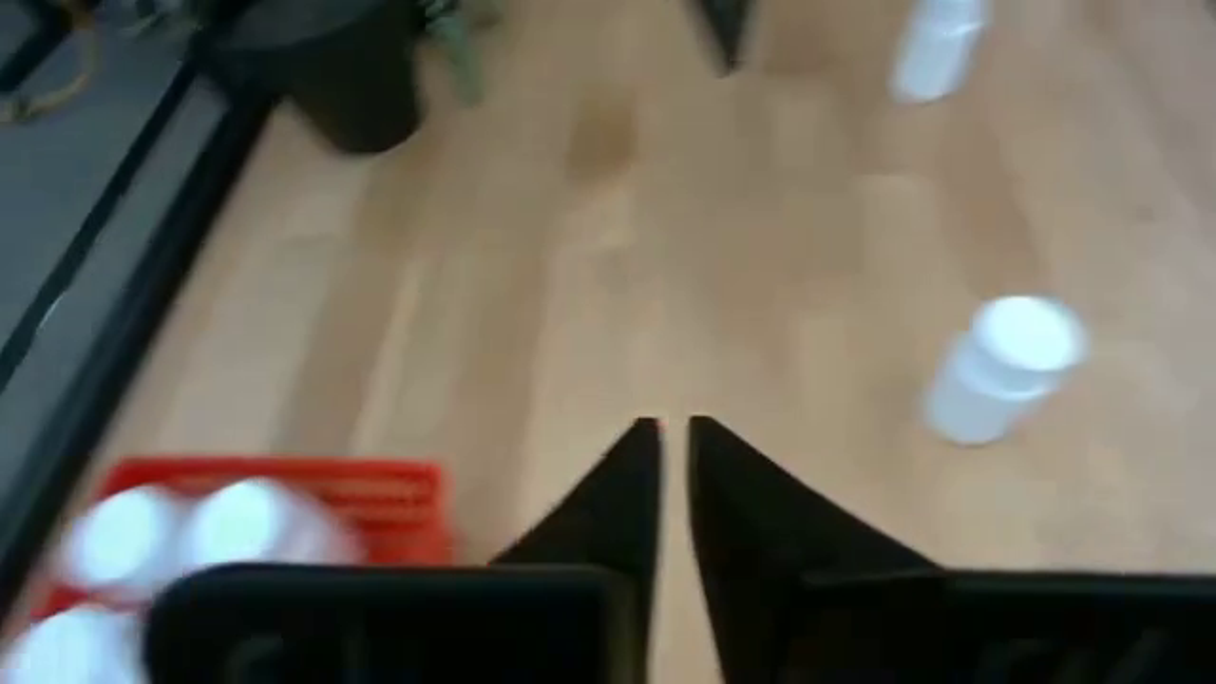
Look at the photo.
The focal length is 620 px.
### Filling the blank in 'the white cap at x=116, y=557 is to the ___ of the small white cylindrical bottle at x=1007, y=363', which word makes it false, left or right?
Right

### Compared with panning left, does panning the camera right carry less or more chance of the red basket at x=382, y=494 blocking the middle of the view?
Less

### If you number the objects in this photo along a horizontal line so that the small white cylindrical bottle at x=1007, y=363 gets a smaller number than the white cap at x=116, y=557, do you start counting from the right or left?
Right

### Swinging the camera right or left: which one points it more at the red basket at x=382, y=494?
Left

